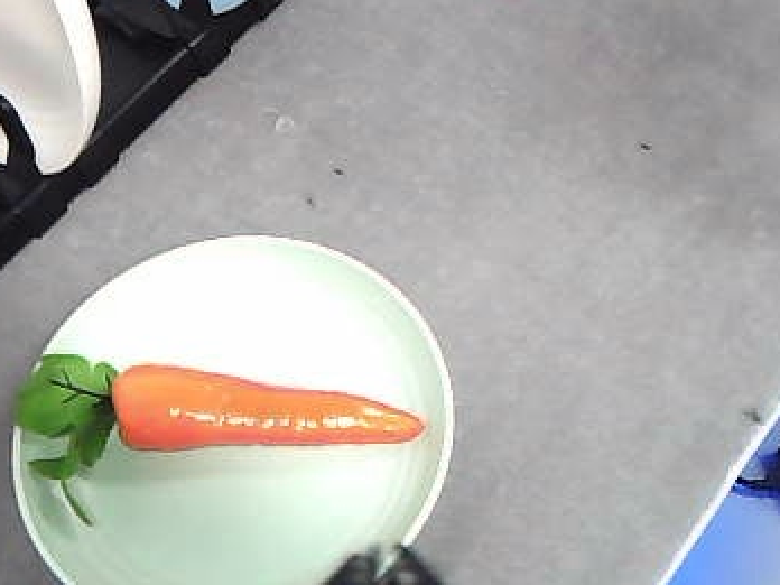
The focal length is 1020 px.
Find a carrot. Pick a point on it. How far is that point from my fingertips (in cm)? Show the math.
Where the fingertips would meet: pixel (381, 579), depth ~ 13.3 cm
Carrot: pixel (169, 406), depth ~ 46.5 cm
Ahead = object depth - fingertip depth = 46.5 - 13.3 = 33.2 cm
Right of the fingertips ~ -9.7 cm
Down from the fingertips ~ -1.2 cm
Total distance = sqrt(ahead**2 + right**2 + down**2) = sqrt(33.2**2 + (-9.7)**2 + (-1.2)**2) = 34.6 cm
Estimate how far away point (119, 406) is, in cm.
46.6
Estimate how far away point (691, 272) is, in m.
0.512
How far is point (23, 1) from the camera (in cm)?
48.0
